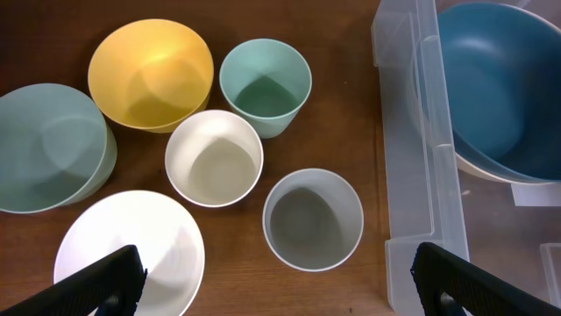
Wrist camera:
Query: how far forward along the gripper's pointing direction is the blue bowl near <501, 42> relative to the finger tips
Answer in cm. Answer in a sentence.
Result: Depth-wise, along the approach, the blue bowl near <501, 42> lies in front of the fingers by 28.6 cm.
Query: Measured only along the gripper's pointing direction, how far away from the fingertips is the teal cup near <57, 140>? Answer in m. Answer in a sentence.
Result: Measured along the approach axis, the fingertips are short of the teal cup near <57, 140> by 0.203 m.
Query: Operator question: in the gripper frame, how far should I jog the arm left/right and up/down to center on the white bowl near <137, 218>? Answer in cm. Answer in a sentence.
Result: The alignment correction needed for the white bowl near <137, 218> in the gripper's own frame is 13.7 cm left and 9.7 cm down.
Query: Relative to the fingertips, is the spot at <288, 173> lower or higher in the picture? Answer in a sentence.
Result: The spot at <288, 173> is higher in the picture.
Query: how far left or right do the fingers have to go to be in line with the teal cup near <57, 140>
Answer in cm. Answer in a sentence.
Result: Seen from the wrist camera, the teal cup near <57, 140> is offset from the fingertips by 23.6 cm left.
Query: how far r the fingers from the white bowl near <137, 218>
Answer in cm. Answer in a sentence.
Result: From the end effector fingertips to the white bowl near <137, 218> it is 22.3 cm.
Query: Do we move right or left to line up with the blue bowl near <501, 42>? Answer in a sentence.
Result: In this image, the blue bowl near <501, 42> sits on the gripper's right.
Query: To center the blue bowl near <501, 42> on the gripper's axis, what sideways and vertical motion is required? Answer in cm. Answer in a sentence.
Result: To line the gripper up with the blue bowl near <501, 42> in its own frame, it should move 25.8 cm right and 4.9 cm up.
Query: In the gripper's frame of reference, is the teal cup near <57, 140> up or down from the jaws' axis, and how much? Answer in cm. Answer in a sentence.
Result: The TCP, moving up or down in the gripper's own frame to center on the teal cup near <57, 140>, needs to go 4.0 cm down.
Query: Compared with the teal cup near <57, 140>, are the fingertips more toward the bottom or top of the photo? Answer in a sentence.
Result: The fingertips are nearer the bottom of the photo than the teal cup near <57, 140>.
